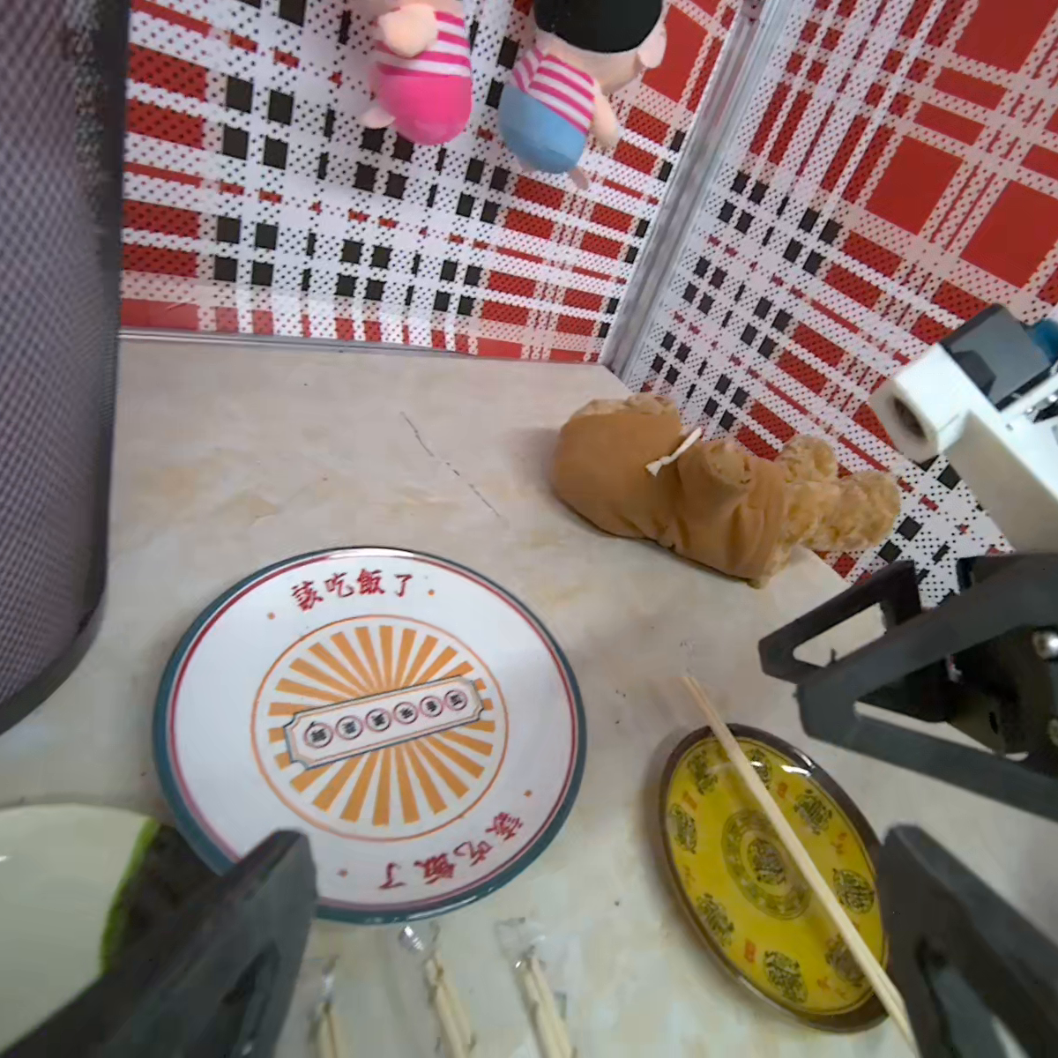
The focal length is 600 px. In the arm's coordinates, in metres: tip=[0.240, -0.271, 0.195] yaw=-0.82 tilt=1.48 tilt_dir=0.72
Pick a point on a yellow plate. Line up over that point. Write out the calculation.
Yellow plate: at (726, 897)
Spot straight below the gripper: below the image
Error right in the image ≈ 0.148 m
Error up in the image ≈ 0.108 m
Image right, in the arm's axes = (cos(yaw), sin(yaw)) = (cos(-0.82), sin(-0.82)) = (0.682, -0.731)
Image up, in the arm's axes = (-sin(yaw), cos(yaw)) = (0.731, 0.682)
Move = error right · image right + error up · image up = 0.148 · (0.682, -0.731) + 0.108 · (0.731, 0.682) = (0.180, -0.035) m
Goal = tip + move = (0.240, -0.271) + (0.180, -0.035) = (0.420, -0.306) m
Length of the move = √(0.180² + (-0.035)²) = 0.183 m
Already lined up (within 0.02 m)? 0.183 ≥ 0.02, so no
